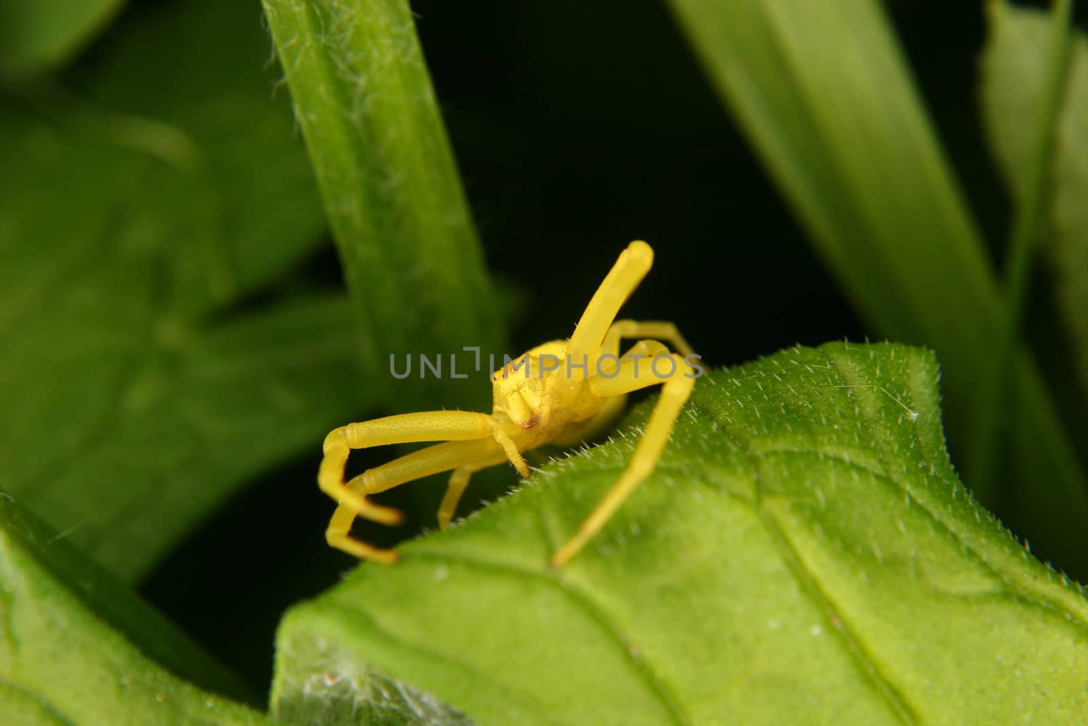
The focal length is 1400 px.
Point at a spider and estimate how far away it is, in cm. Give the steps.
Location: (527, 415)
Endpoints: (331, 519), (683, 339)
Apparent span = sqrt((683 - 331)**2 + (519 - 339)**2) = 395 px
Actual span ~ 1.4 cm
Distance = focal length * actual span / apparent span = 1400 * 1.4 / 395 = 5.0 cm
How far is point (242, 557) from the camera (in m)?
0.062
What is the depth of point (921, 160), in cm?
5.9
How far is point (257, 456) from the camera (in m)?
0.058
